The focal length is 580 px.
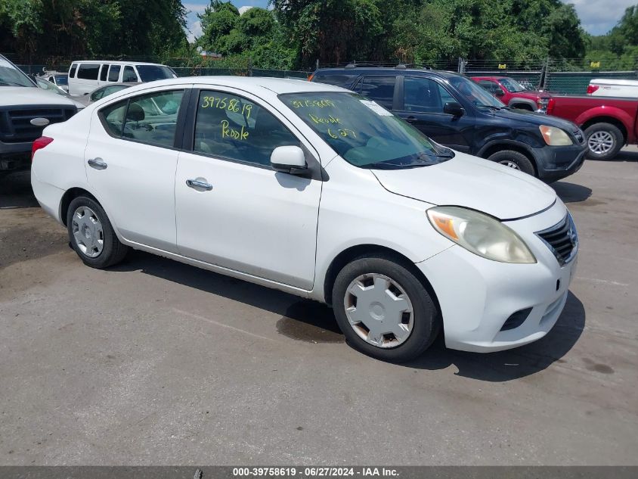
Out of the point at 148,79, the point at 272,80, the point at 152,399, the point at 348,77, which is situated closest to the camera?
the point at 152,399

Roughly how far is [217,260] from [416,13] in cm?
3473

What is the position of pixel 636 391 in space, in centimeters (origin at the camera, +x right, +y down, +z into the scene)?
(193, 92, 352)

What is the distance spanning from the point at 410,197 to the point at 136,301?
2.45 meters

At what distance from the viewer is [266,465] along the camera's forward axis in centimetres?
285

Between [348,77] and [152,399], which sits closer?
[152,399]

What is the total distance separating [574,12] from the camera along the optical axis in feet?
156

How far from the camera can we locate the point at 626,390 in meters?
3.53

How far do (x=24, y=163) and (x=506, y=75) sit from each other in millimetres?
20854

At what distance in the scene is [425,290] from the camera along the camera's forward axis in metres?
3.52

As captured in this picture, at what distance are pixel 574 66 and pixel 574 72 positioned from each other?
6.57 m

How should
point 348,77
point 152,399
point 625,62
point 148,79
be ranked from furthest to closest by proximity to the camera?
1. point 625,62
2. point 148,79
3. point 348,77
4. point 152,399

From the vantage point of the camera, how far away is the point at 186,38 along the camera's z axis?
35.9 m

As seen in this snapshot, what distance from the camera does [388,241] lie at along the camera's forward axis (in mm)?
3547

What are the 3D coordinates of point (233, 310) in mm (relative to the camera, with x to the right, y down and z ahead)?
(-673, 563, 4602)

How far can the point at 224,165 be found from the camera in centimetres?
428

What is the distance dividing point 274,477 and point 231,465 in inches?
8.8

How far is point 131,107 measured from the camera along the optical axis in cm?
494

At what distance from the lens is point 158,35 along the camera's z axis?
33882 mm

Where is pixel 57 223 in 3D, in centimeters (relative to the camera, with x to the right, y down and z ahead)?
(-311, -19, 690)

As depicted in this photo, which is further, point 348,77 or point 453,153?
point 348,77

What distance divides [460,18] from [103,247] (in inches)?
1411

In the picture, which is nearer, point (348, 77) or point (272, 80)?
point (272, 80)
